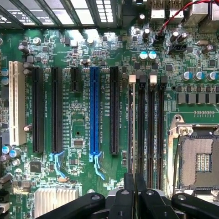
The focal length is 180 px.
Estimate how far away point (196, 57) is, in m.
0.190
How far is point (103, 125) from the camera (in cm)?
19.5
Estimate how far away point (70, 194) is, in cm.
19.3
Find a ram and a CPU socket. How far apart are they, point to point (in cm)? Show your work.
Ram: pixel (131, 127), depth ≈ 19.3 cm
CPU socket: pixel (202, 159), depth ≈ 19.2 cm
Gap in the image plane ≈ 8.3 cm
Depth gap = 19.3 - 19.2 = 0.1 cm
Distance = sqrt(gap in the image plane^2 + depth gap^2) = sqrt(8.3^2 + 0.1^2) = 8.3 cm
